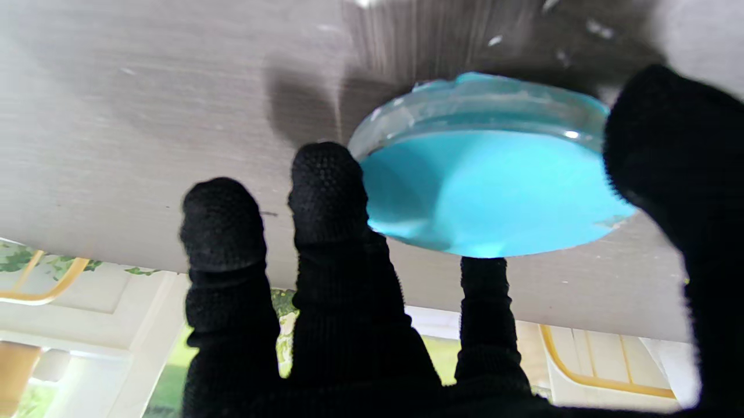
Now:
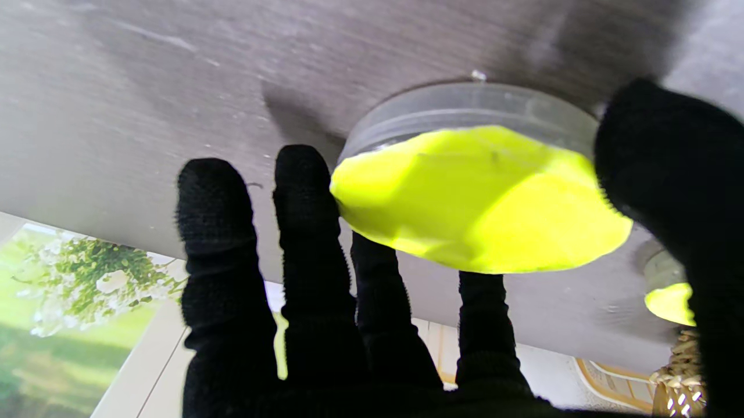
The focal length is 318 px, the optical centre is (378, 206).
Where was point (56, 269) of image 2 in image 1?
hidden
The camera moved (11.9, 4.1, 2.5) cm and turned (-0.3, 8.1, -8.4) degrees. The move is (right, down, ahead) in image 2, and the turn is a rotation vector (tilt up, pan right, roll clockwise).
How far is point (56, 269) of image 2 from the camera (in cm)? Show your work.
Match in image 1: hidden, so can't triangulate
Depth ≈ 41.1 cm
